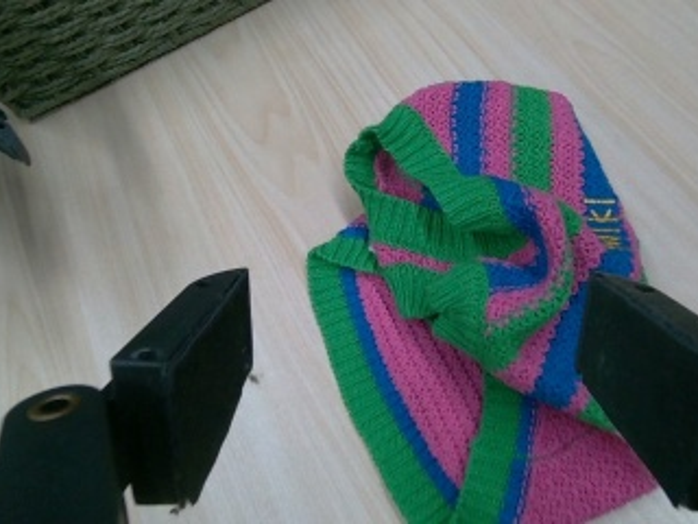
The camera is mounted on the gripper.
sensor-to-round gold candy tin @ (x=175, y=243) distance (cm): Not found.
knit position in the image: (x=474, y=271)
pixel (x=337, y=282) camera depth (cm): 23
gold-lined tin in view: 0.
